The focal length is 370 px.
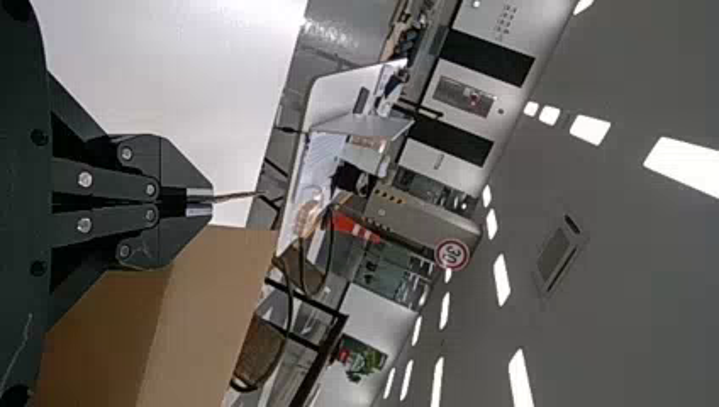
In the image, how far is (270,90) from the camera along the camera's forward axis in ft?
1.676

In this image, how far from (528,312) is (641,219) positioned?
5.695 feet

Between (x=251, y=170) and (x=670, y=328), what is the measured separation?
2633 mm

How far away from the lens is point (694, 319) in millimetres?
1988

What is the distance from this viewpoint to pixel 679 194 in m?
2.510

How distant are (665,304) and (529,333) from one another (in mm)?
1814

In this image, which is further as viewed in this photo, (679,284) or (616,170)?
(616,170)

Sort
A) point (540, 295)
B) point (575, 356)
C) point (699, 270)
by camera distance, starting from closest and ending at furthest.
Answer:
point (699, 270), point (575, 356), point (540, 295)

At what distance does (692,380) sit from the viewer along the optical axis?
1859 millimetres

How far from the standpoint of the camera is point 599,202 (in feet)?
11.671

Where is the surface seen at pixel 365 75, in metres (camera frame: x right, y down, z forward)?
(0.019, -0.458, 1.329)

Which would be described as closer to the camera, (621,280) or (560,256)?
(621,280)

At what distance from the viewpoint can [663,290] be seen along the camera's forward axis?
7.495 feet

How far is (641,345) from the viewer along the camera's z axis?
7.502 feet

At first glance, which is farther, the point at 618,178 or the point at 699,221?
the point at 618,178

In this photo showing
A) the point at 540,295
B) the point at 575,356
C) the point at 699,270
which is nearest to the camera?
the point at 699,270

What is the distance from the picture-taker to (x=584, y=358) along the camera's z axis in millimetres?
2796

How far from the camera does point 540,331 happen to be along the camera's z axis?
144.36 inches

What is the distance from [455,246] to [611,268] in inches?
93.70

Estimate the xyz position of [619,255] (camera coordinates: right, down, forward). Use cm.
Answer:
(206.4, 42.6, 289.5)

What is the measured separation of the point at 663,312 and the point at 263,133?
2.726 metres

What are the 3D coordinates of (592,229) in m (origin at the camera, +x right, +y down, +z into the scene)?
(2.225, 0.269, 3.491)

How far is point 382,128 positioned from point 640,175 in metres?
2.969
